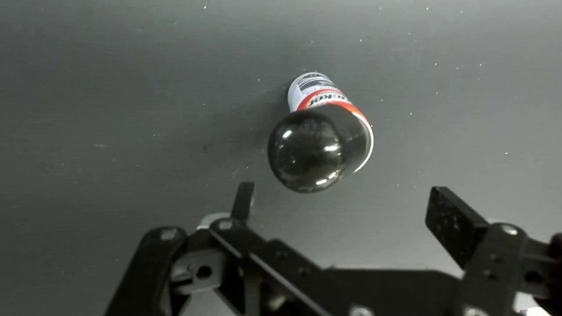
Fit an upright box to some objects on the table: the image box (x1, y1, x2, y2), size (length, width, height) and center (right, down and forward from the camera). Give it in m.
spray paint can: [268, 72, 374, 193], [0.069, 0.041, 0.184], [0.024, -0.039, 0.265] m

